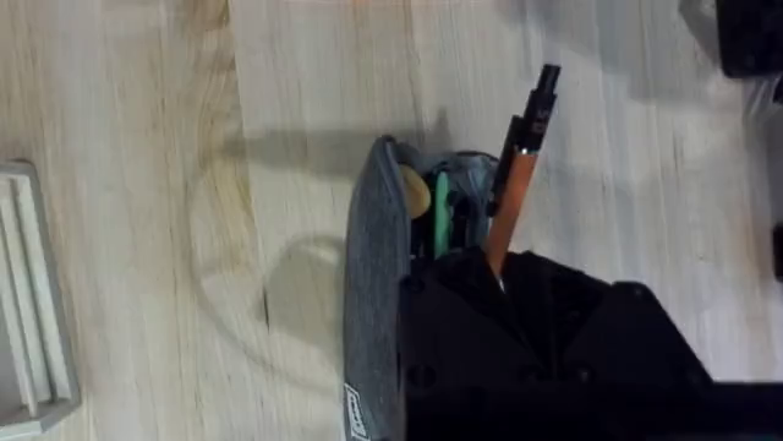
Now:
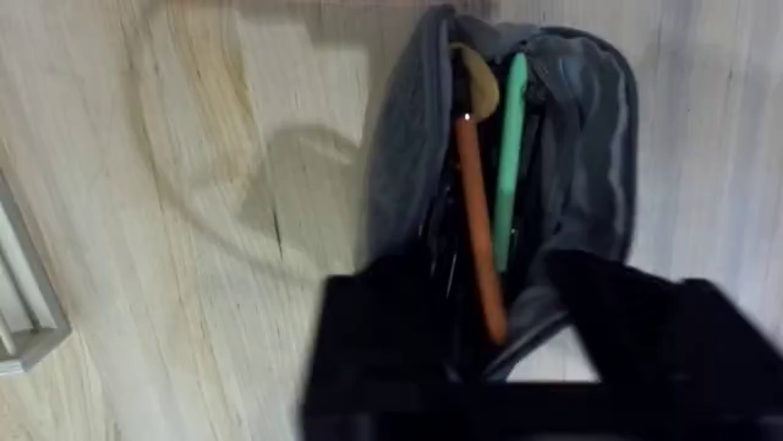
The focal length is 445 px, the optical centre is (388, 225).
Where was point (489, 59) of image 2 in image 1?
[423, 175]
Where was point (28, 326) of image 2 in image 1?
[48, 396]
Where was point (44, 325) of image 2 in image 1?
[61, 395]
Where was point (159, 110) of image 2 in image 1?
[183, 216]
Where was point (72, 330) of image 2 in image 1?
[82, 402]
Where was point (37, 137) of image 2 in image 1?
[87, 237]
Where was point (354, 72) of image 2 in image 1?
[329, 188]
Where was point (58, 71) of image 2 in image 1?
[113, 189]
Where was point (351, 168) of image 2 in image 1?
[327, 257]
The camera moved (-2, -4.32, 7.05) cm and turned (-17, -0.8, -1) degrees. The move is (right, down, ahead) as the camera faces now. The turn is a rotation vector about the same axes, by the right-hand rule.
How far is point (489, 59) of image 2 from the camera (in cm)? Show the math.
Match in image 1: (423, 175)
Lens distortion: small
Without the rotation = (423, 175) rotated by (17, 0.8, 1) degrees = (435, 33)
Shift in x = 435 − 489 = -54 px
Pixels from centre = 435 − 388 = 47 px
Depth = (focal length × move right − pixels from centre × move ahead) / shift = (445 × (-2) − 47 × 7.05) / (-54) = (-890 − 331.35) / (-54) = -1221.35 / (-54) = 22.6 cm
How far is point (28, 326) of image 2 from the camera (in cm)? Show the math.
Match in image 1: (48, 396)
Lens distortion: small
Without the rotation = (48, 396) rotated by (17, 0.8, 1) degrees = (77, 250)
Shift in y = 250 − 326 = -76 px
Pixels from centre = 250 − 225 = 25 px
Depth = (focal length × move down − pixels from centre × move ahead) / shift = (445 × (-4.32) − 25 × 7.05) / (-76) = (-1922.4 − 176.25) / (-76) = -2098.65 / (-76) = 27.6 cm
